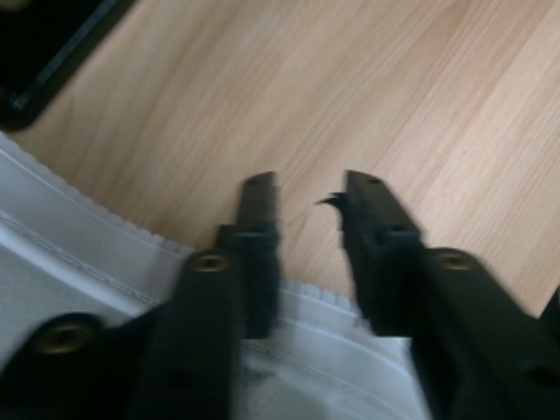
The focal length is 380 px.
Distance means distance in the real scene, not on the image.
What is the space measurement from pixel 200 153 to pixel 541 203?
17.2 centimetres

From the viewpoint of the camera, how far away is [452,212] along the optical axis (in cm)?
18.6

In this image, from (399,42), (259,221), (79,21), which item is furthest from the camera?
(399,42)

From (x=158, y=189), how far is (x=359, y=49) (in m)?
0.118

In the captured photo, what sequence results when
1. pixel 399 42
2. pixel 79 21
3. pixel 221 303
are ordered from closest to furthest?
1. pixel 221 303
2. pixel 79 21
3. pixel 399 42

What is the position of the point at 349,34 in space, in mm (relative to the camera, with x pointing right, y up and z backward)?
(34, 86, -186)

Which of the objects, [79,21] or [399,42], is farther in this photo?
[399,42]

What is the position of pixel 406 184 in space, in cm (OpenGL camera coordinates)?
(6.2, 1.2, -18.4)

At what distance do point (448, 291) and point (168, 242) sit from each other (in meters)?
0.133

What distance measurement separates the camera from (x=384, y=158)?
18.4 centimetres

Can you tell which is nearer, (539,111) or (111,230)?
(111,230)

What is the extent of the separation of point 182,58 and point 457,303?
0.162 metres

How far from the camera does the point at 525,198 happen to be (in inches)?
7.47

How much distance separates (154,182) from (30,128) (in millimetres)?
61

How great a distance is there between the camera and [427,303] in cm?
7.2

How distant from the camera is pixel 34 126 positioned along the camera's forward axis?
0.172m

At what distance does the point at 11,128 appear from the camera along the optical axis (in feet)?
0.548

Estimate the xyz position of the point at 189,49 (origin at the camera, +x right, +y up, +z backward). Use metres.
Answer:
(-0.042, 0.075, -0.179)

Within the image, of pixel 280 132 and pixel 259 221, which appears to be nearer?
pixel 259 221

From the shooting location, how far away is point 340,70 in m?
0.184

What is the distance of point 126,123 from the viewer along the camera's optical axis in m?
0.175

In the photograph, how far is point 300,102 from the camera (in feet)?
0.596

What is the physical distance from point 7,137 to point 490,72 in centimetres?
23.2
